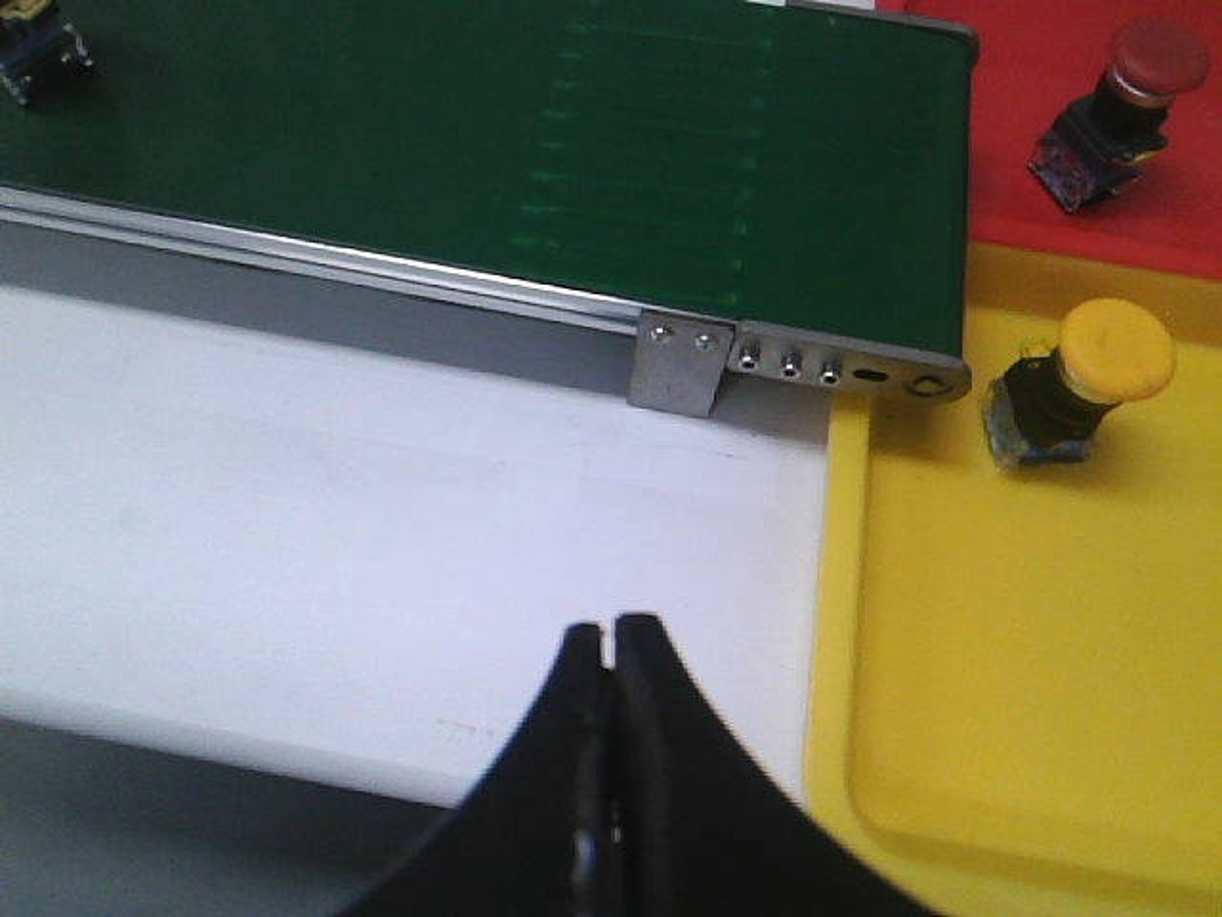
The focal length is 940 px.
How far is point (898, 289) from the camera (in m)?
0.325
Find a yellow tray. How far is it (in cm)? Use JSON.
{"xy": [1016, 734], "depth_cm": 32.9}
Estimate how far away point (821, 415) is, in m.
0.383
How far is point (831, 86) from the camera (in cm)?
36.2
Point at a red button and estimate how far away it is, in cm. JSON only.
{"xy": [1159, 56], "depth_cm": 36.3}
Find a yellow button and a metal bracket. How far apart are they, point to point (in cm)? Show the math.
Yellow button: pixel (1117, 352), depth ≈ 31.1 cm
Metal bracket: pixel (680, 352), depth ≈ 33.4 cm
Gap in the image plane ≈ 14.1 cm
Depth gap = 33.4 − 31.1 = 2.3 cm
Straight-line distance = √(gap in the image plane² + depth gap²) = √(14.1² + 2.3²) = 14.3 cm
